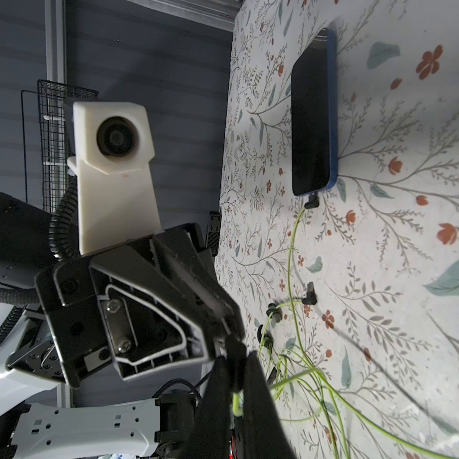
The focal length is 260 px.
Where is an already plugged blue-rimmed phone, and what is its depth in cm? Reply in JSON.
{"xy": [314, 113], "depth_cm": 26.2}
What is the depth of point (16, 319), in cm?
24.3
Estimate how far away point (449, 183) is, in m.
0.147
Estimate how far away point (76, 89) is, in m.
0.476
